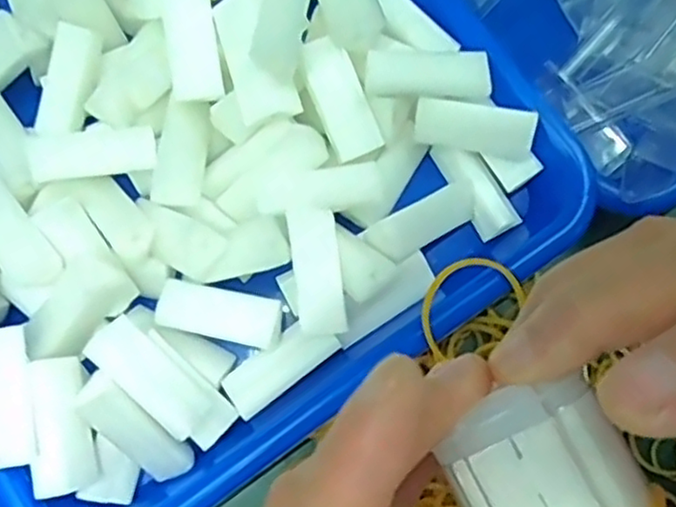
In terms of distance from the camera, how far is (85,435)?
0.783ft

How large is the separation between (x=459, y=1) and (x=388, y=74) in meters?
0.05

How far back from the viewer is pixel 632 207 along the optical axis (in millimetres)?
263

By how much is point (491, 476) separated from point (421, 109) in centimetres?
15.8

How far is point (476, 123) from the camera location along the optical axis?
0.26 metres

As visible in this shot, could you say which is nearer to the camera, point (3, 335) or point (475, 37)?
point (3, 335)

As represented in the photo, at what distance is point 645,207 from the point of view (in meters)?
0.26

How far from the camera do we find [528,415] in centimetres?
13.9

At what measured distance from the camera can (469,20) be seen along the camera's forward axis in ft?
0.91

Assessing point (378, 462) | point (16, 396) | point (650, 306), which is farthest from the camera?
point (16, 396)

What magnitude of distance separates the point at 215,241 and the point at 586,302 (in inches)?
5.81

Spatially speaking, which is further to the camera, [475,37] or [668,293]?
[475,37]

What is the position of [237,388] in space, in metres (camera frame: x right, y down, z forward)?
(-0.038, 0.051, 0.255)

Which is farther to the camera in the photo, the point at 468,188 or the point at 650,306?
the point at 468,188

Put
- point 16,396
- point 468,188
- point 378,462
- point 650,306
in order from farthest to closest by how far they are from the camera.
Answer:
point 468,188 > point 16,396 > point 650,306 > point 378,462

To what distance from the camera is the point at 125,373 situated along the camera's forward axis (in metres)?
0.23

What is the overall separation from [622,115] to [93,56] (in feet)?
0.71

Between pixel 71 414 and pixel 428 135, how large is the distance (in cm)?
16.7

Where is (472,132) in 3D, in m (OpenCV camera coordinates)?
(0.052, -0.047, 0.264)

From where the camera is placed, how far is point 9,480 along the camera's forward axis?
0.763 feet

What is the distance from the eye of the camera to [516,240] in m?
0.28

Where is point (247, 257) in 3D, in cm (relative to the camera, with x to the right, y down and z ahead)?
(-3.2, 0.1, 24.3)

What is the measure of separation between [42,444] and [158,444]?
38mm
